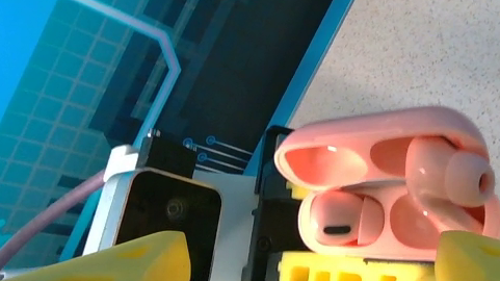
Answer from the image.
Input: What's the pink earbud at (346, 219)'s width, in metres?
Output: approximately 0.015 m
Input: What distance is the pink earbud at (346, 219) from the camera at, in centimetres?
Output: approximately 11.5 cm
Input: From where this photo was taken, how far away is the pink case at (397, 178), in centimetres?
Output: approximately 10.7 cm
